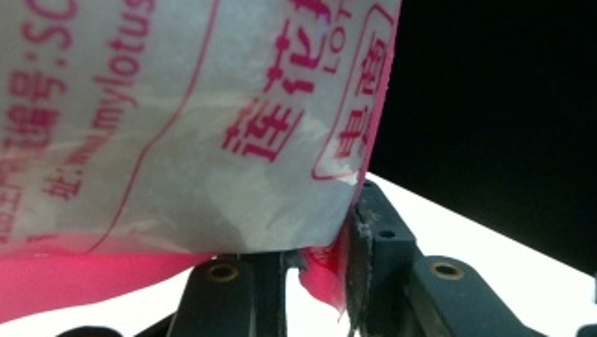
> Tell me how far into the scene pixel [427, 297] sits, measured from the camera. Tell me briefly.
The camera sees pixel [427, 297] at a depth of 6.7cm.
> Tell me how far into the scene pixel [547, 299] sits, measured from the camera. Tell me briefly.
The camera sees pixel [547, 299] at a depth of 24.4cm.
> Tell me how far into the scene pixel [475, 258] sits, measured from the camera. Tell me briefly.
The camera sees pixel [475, 258] at a depth of 26.6cm.
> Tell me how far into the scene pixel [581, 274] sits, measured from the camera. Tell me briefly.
The camera sees pixel [581, 274] at a depth of 27.4cm.
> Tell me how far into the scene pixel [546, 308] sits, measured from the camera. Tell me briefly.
The camera sees pixel [546, 308] at a depth of 23.5cm.
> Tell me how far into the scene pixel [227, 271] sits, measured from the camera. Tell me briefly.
The camera sees pixel [227, 271] at a depth of 7.2cm.
